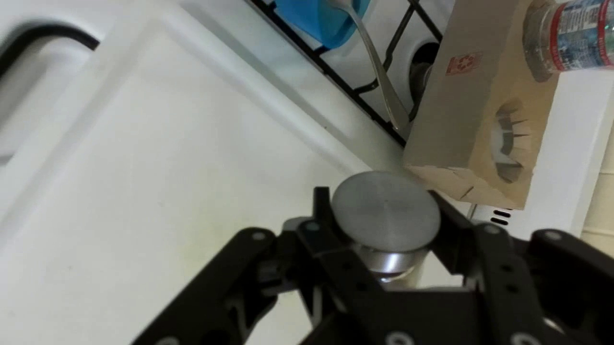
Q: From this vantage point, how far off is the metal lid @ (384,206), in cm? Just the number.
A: 14.2
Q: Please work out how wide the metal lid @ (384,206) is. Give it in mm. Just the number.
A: 43
